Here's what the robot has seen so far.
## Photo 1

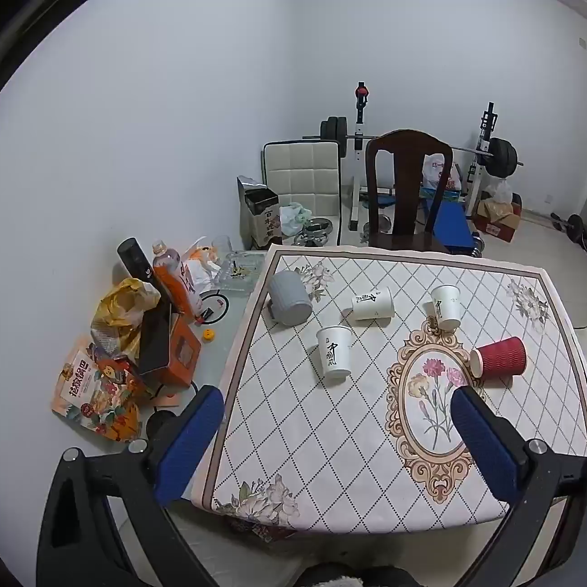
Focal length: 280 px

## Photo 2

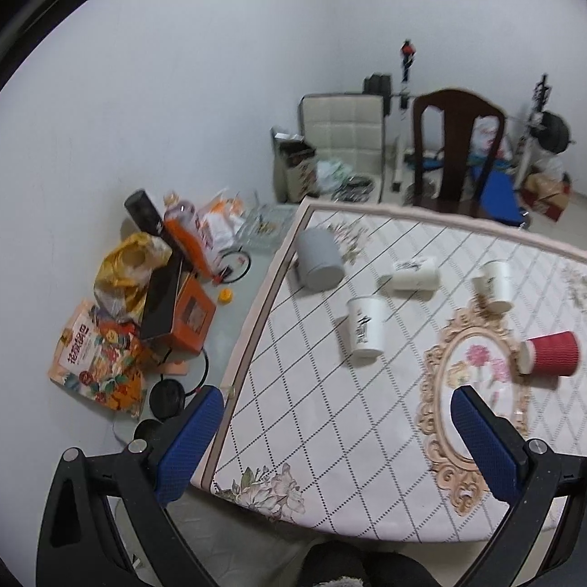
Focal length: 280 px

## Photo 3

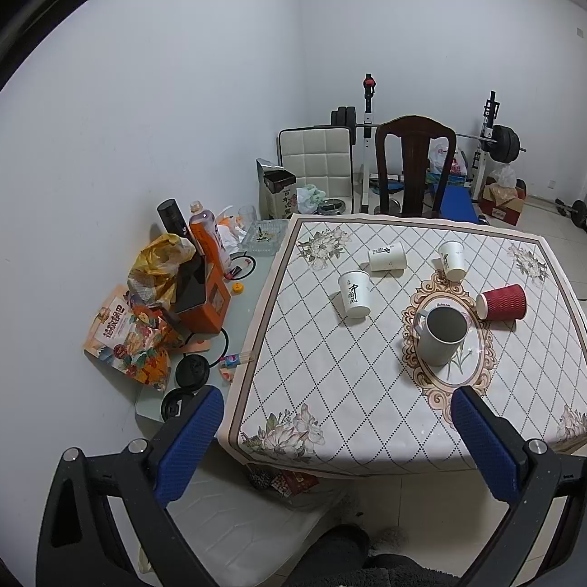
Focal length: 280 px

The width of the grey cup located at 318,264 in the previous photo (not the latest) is 9 centimetres.
